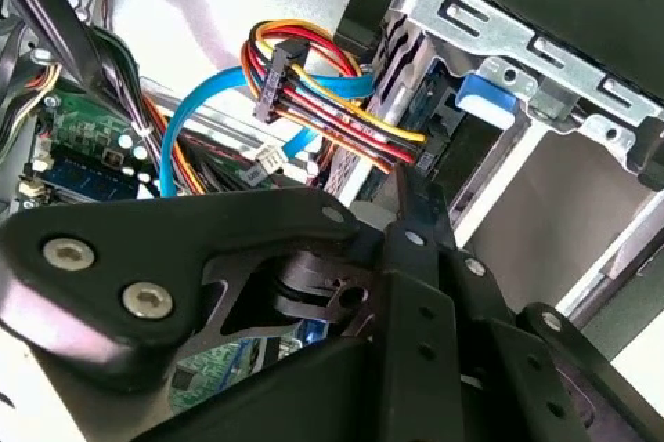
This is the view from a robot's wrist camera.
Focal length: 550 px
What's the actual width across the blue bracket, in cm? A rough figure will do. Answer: Around 1 cm
